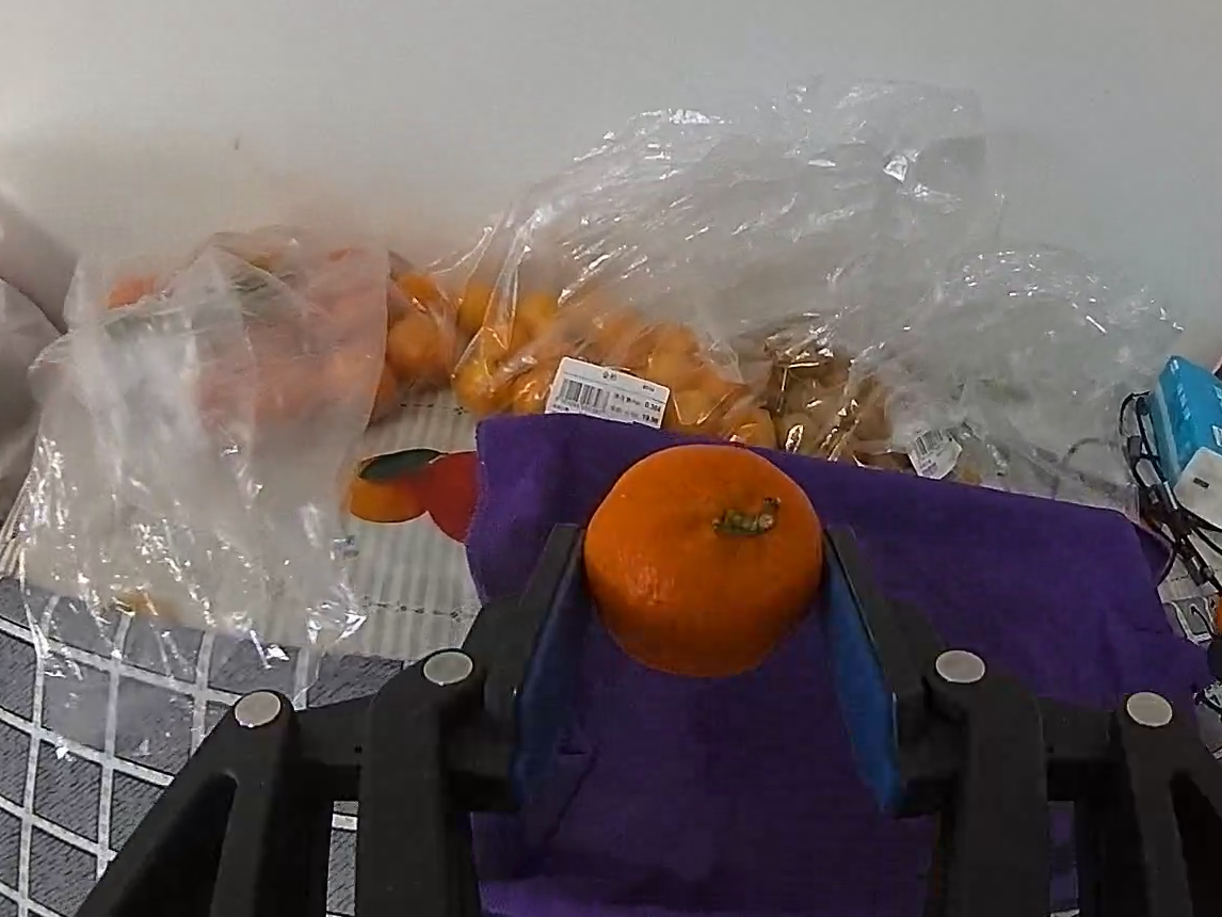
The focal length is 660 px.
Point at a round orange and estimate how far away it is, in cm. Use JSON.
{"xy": [703, 557], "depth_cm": 9.9}
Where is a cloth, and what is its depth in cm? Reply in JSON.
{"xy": [714, 821], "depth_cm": 19.7}
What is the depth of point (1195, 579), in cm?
34.5
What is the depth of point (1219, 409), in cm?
41.9
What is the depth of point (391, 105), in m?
0.31
